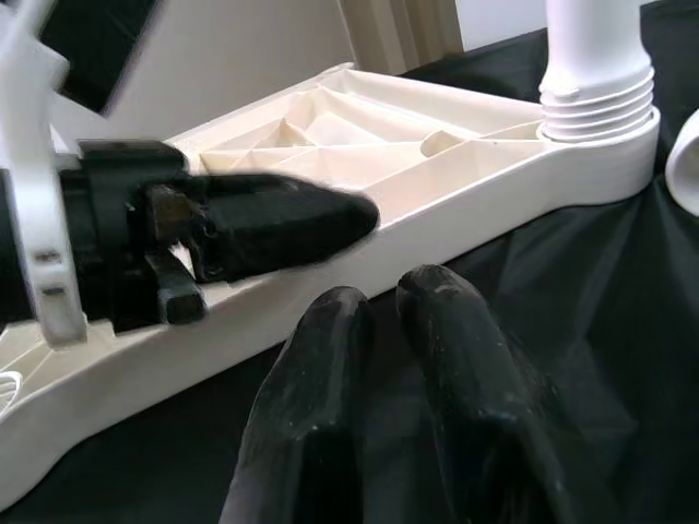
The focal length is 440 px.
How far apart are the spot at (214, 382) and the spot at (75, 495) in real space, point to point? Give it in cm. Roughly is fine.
roughly 6 cm
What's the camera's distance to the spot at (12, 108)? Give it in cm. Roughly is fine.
Approximately 10 cm.
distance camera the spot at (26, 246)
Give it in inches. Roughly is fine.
Roughly 4 in.
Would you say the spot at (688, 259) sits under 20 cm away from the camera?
yep
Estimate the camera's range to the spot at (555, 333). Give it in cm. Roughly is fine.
Estimated at 15 cm.
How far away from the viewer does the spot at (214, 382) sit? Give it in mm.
Somewhere near 189 mm.
